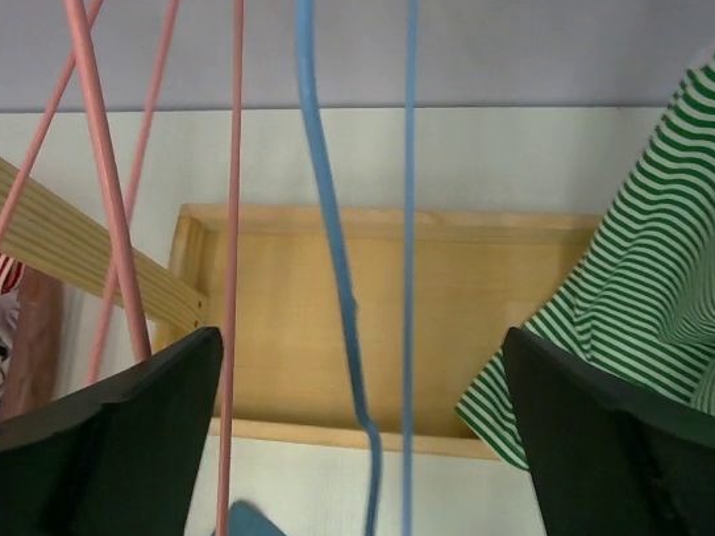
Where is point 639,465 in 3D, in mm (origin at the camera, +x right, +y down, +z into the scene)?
(43, 30, 76)

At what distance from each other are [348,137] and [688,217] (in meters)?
0.387

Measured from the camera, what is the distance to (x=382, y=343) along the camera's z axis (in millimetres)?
542

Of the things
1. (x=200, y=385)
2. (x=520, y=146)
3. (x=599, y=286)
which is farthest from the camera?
(x=520, y=146)

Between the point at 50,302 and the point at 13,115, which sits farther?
the point at 13,115

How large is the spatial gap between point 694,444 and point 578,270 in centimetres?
44.6

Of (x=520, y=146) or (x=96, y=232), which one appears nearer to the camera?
(x=96, y=232)

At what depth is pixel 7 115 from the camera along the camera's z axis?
2.316 ft

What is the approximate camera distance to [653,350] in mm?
452

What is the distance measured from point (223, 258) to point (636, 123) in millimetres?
503

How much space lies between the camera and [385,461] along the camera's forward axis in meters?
0.509

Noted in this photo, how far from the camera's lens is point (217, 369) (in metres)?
0.148

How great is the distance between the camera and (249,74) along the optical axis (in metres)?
0.598

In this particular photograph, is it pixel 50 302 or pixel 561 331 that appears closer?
pixel 561 331

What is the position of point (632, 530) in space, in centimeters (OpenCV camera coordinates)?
(4.3, 4.1, 7.8)

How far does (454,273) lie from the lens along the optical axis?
0.555 metres

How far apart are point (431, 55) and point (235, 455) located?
464 millimetres

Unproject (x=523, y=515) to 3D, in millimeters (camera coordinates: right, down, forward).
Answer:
(157, 234, 479)

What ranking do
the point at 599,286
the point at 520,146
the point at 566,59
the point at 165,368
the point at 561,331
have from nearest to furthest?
the point at 165,368 → the point at 599,286 → the point at 561,331 → the point at 566,59 → the point at 520,146

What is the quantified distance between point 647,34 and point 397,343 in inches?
15.38

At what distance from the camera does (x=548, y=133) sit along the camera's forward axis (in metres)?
0.598

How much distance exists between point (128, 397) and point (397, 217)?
45.6 cm

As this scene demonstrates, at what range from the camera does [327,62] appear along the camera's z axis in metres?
0.567
